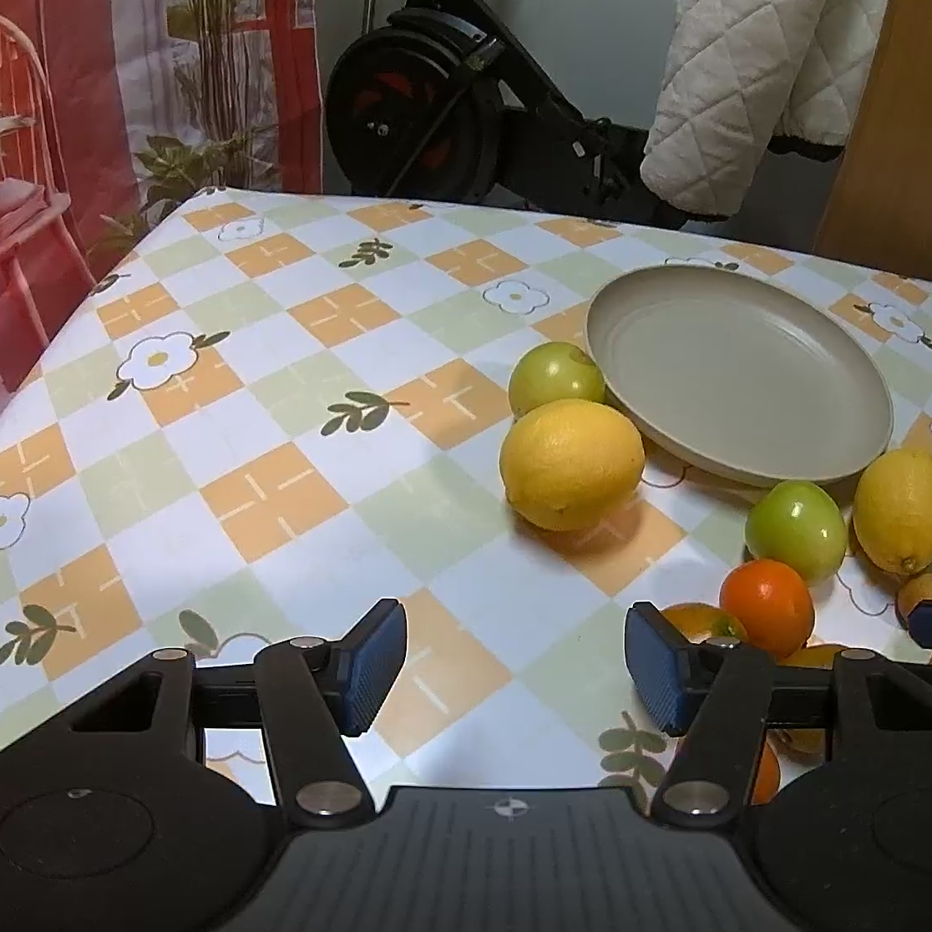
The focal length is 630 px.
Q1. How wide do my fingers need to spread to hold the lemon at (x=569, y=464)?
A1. Something like 6.3cm.

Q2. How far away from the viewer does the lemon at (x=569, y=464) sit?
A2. The lemon at (x=569, y=464) sits about 25.3cm away.

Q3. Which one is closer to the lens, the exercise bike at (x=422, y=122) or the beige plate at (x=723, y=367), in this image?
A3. Going with the beige plate.

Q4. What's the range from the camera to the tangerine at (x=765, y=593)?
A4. About 23.5cm from the camera.

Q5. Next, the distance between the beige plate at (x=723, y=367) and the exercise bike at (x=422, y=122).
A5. roughly 107.0cm

